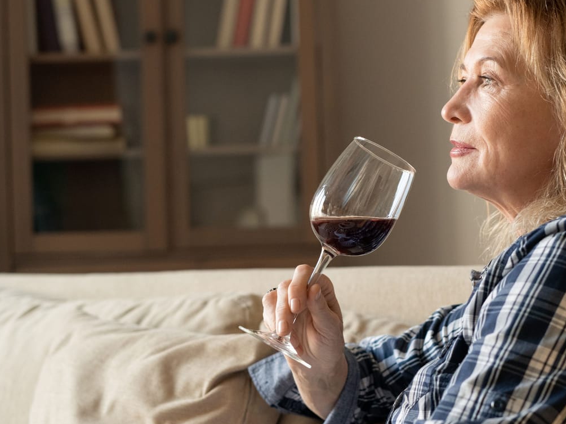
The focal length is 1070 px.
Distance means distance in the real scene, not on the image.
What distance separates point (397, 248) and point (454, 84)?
83.9 inches

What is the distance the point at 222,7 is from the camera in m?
3.25

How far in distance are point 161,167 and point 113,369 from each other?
1780 mm

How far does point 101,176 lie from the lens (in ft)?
10.7

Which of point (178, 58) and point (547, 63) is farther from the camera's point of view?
point (178, 58)

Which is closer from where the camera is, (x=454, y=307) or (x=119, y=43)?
(x=454, y=307)

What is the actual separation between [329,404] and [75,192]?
2.08 m

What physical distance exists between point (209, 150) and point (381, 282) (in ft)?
5.39

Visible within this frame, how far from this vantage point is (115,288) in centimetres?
202

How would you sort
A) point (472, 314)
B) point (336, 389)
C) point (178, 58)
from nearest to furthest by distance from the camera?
point (472, 314), point (336, 389), point (178, 58)

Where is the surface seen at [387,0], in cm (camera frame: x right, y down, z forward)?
(34, -69, 354)

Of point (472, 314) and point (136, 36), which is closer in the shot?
point (472, 314)

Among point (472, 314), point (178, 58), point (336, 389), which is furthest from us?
point (178, 58)

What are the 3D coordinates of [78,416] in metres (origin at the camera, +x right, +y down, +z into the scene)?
(-0.27, 0.27, 1.43)

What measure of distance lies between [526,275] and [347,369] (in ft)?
1.30

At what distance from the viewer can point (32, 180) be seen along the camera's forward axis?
3224mm

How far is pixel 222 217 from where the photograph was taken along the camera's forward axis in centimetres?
323

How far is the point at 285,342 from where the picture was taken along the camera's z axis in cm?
119

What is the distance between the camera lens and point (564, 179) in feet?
3.89

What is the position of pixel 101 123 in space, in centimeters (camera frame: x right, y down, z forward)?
(-55, -26, 325)

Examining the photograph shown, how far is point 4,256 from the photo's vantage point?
3.23m

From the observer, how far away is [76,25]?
327cm

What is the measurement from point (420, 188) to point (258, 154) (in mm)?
595
